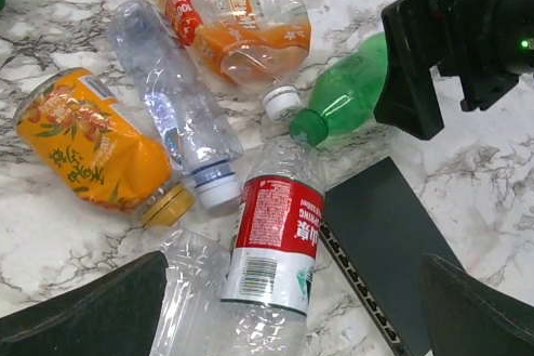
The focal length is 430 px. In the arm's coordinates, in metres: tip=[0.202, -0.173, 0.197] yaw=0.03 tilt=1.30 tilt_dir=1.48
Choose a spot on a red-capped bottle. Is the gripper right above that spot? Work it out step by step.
Red-capped bottle: at (257, 342)
Going straight down, the gripper lands at: (203, 325)
Offset right in the picture ≈ 0.029 m
Offset up in the picture ≈ -0.014 m
Picture right, in the arm's axes = (cos(yaw), sin(yaw)) = (cos(0.03), sin(0.03)) = (1.000, 0.030)
Picture up, in the arm's axes = (-sin(yaw), cos(yaw)) = (-0.030, 1.000)
Move = offset right · picture right + offset up · picture up = 0.029 · (1.000, 0.030) + (-0.014) · (-0.030, 1.000) = (0.029, -0.013) m
Goal = tip + move = (0.202, -0.173) + (0.029, -0.013) = (0.231, -0.186) m
Distance to move = √(0.029² + (-0.013)²) = 0.032 m
Lined up (within 0.02 m)? 0.032 ≥ 0.02, so no
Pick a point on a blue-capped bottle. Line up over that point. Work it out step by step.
Blue-capped bottle: at (197, 261)
Going straight down, the gripper lands at: (203, 325)
Offset right in the picture ≈ -0.012 m
Offset up in the picture ≈ 0.039 m
Picture right, in the arm's axes = (cos(yaw), sin(yaw)) = (cos(0.03), sin(0.03)) = (1.000, 0.030)
Picture up, in the arm's axes = (-sin(yaw), cos(yaw)) = (-0.030, 1.000)
Move = offset right · picture right + offset up · picture up = -0.012 · (1.000, 0.030) + 0.039 · (-0.030, 1.000) = (-0.013, 0.039) m
Goal = tip + move = (0.202, -0.173) + (-0.013, 0.039) = (0.189, -0.134) m
Distance to move = √((-0.013)² + 0.039²) = 0.041 m
Lined up before moving (within 0.02 m)? 0.041 ≥ 0.02, so no
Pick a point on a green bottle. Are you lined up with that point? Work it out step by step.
Green bottle: at (346, 91)
Going straight down, the gripper lands at: (203, 325)
Offset right in the picture ≈ 0.097 m
Offset up in the picture ≈ 0.198 m
Picture right, in the arm's axes = (cos(yaw), sin(yaw)) = (cos(0.03), sin(0.03)) = (1.000, 0.030)
Picture up, in the arm's axes = (-sin(yaw), cos(yaw)) = (-0.030, 1.000)
Move = offset right · picture right + offset up · picture up = 0.097 · (1.000, 0.030) + 0.198 · (-0.030, 1.000) = (0.091, 0.201) m
Goal = tip + move = (0.202, -0.173) + (0.091, 0.201) = (0.293, 0.028) m
Distance to move = √(0.091² + 0.201²) = 0.221 m
Lined up (within 0.02 m)? 0.221 ≥ 0.02, so no
